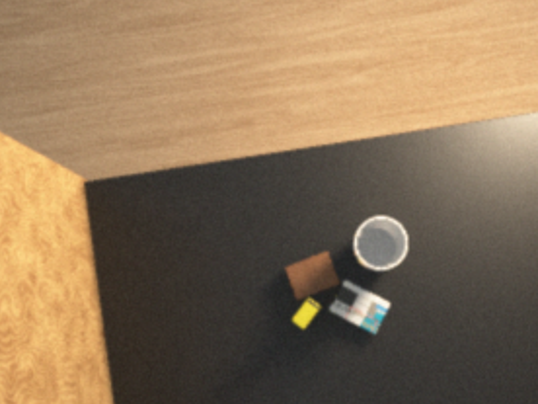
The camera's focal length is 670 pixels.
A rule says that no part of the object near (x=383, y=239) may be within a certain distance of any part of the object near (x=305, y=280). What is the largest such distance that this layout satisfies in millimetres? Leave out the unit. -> 44
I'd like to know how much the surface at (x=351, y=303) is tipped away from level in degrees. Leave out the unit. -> 0
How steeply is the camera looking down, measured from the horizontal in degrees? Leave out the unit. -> 80
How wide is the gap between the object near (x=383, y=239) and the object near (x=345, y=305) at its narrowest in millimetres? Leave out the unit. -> 38
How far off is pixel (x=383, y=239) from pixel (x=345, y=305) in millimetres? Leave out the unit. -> 136
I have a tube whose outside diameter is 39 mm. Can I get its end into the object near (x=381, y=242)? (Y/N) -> Y
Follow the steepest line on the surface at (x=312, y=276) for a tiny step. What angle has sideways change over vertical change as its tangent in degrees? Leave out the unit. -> 90
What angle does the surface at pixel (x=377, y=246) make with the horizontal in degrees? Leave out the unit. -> 0
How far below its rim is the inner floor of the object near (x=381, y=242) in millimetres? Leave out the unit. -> 93
